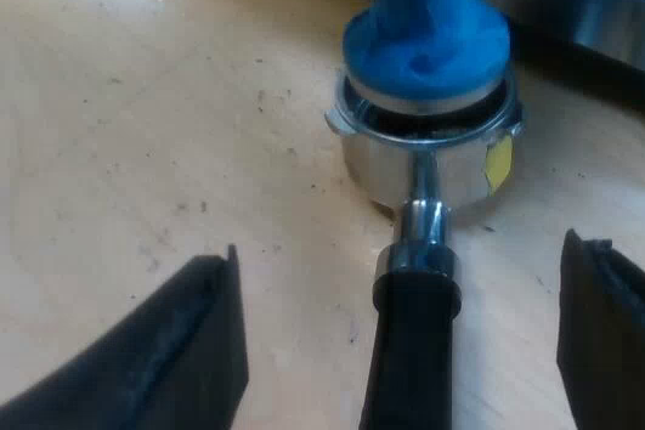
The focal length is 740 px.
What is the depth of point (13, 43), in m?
0.312
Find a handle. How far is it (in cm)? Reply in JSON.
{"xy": [417, 303], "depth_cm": 20.1}
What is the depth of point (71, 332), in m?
0.223
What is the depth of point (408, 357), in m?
0.189
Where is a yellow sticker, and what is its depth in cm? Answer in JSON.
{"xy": [498, 163], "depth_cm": 23.4}
